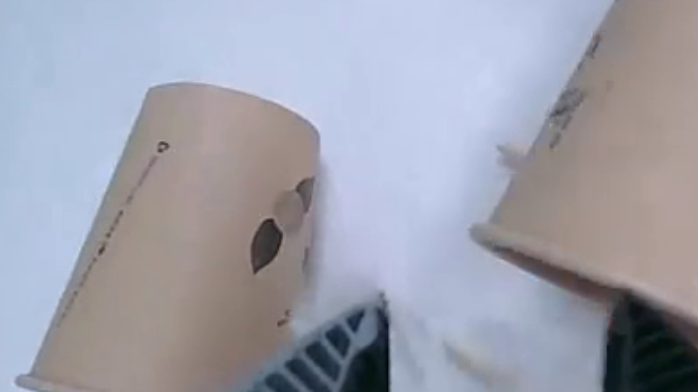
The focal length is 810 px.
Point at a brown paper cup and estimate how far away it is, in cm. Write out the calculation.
Pixel: (187, 281)
Edge pixels: (95, 221), (288, 308)
Apparent size = √((288 - 95)² + (308 - 221)²) = 212 px
True size ≈ 5.5 cm
Distance = focal length × true size / apparent size = 810 × 5.5 / 212 = 21.0 cm
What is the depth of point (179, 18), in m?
0.30
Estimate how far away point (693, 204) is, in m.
0.12
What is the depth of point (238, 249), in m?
0.21
